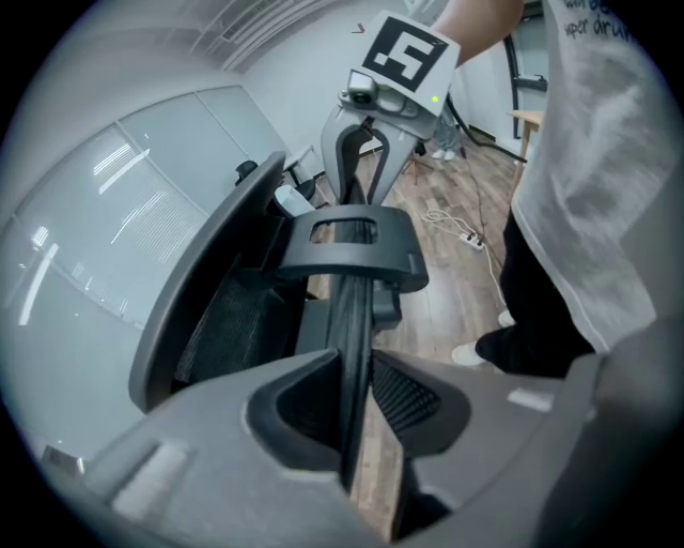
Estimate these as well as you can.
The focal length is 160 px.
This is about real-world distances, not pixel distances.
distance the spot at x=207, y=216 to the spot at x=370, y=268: 7 ft
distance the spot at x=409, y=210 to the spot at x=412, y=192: 1 ft
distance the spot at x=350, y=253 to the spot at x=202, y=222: 6 ft
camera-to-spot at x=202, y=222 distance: 4 ft
